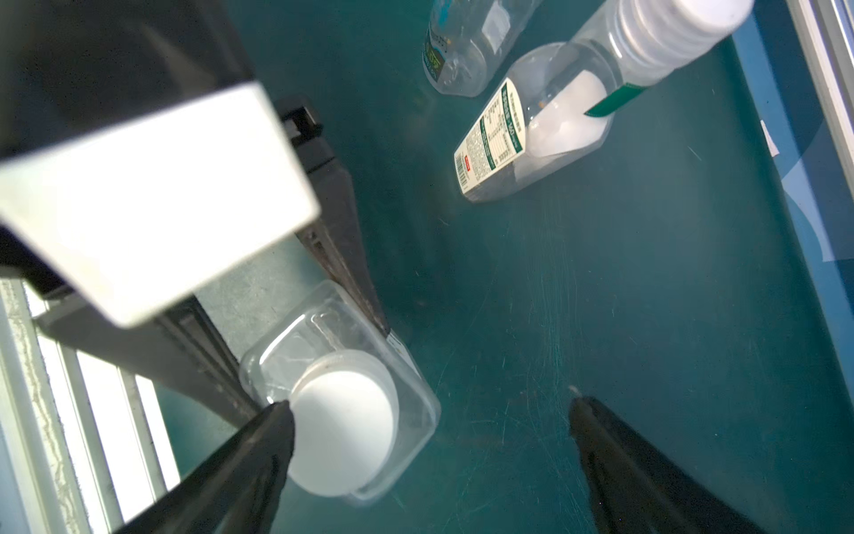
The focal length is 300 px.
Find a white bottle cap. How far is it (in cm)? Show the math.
Pixel: (345, 408)
Endpoints: (295, 422), (397, 424)
Apparent size = sqrt((397 - 295)^2 + (424 - 422)^2) = 102 px
True size ≈ 3.3 cm
Depth = focal length * true size / apparent size = 300 * 3.3 / 102 = 9.7 cm
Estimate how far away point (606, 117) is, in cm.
16.7
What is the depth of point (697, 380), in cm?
35.2
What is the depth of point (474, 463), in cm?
27.9
